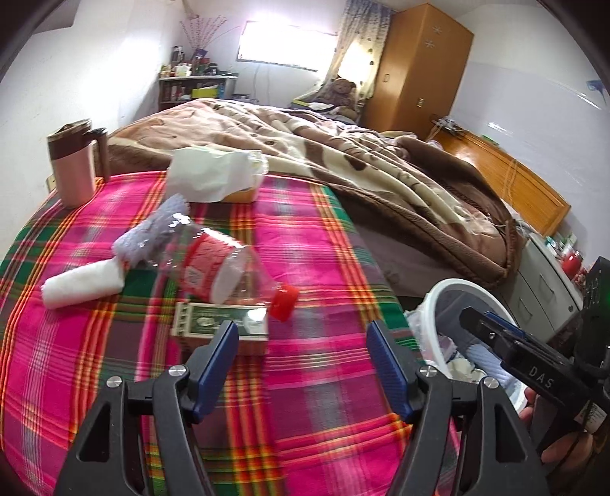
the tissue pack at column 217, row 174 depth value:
28.5 cm
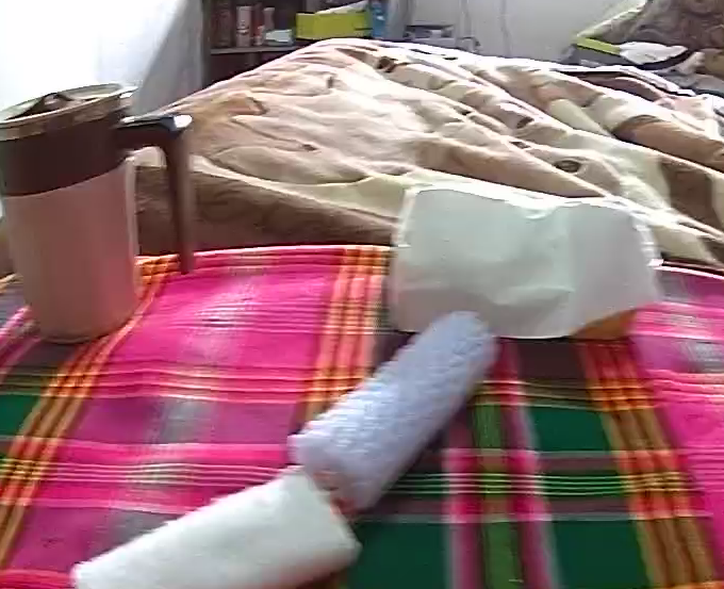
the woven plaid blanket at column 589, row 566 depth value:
21.3 cm
